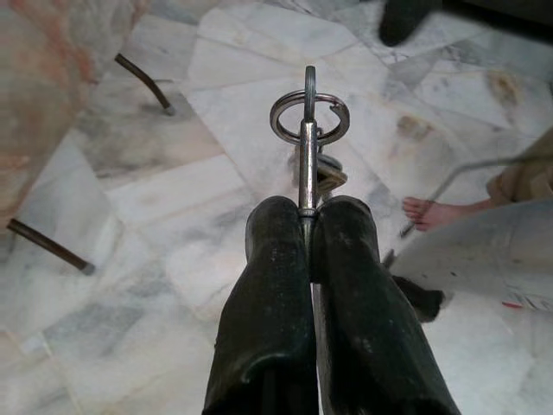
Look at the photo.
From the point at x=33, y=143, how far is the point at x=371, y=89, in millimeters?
I'd say 927 millimeters.

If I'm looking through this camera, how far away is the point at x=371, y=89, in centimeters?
I'd say 111.5 centimeters.

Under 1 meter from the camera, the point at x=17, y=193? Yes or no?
Yes

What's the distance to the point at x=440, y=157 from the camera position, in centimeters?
Its depth is about 104.0 centimeters.

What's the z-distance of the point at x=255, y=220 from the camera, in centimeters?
Depth: 9.3 centimeters.

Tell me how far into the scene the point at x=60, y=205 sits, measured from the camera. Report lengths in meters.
About 0.854 meters.

